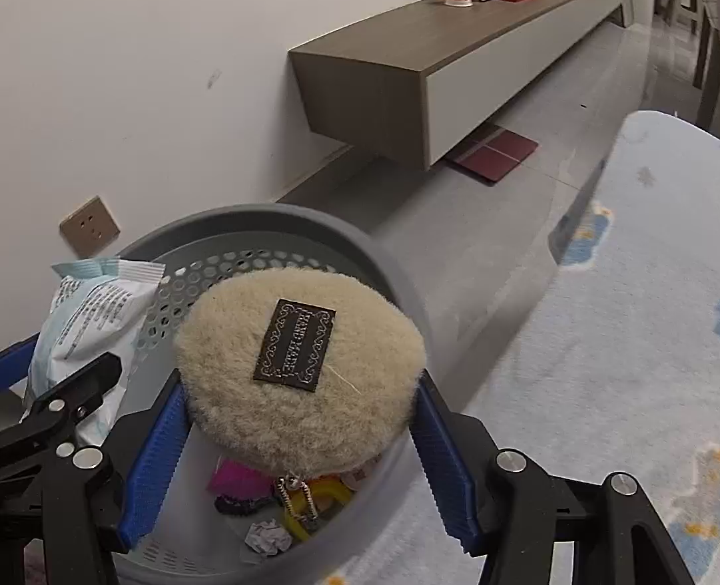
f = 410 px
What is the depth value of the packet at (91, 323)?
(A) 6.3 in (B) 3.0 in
A

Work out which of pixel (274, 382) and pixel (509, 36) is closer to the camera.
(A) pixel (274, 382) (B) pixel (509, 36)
A

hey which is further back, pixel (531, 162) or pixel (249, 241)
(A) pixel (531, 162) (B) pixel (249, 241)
A

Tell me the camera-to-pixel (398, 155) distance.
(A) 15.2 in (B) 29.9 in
B

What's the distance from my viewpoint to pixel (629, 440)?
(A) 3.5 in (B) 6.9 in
B

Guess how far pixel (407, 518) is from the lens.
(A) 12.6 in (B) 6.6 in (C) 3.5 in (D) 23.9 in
B

